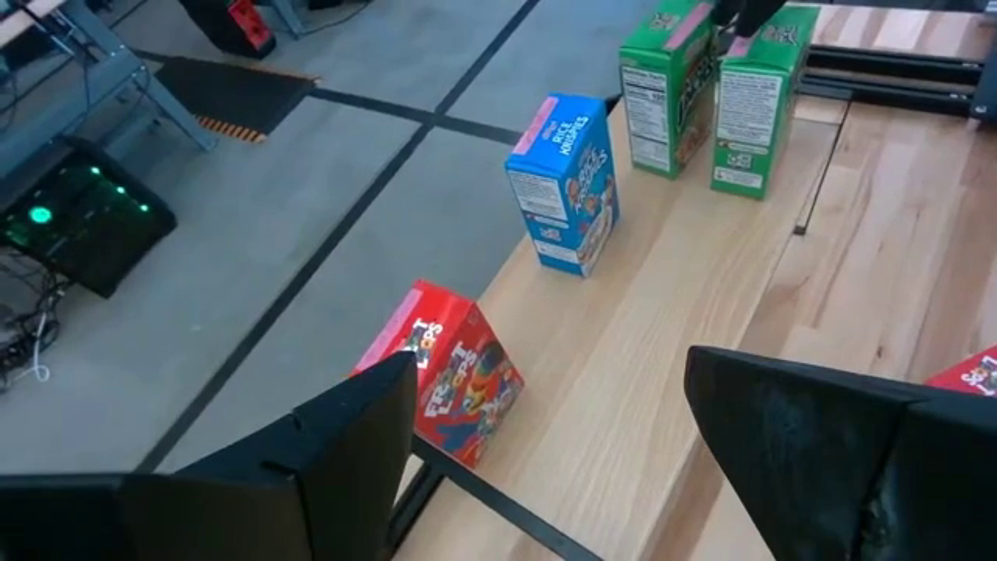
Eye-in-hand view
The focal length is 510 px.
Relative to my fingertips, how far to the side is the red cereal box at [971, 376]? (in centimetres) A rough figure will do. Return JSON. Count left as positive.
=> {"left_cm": -29}
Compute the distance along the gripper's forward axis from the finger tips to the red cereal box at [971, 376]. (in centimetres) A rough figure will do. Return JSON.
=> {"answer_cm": 19}
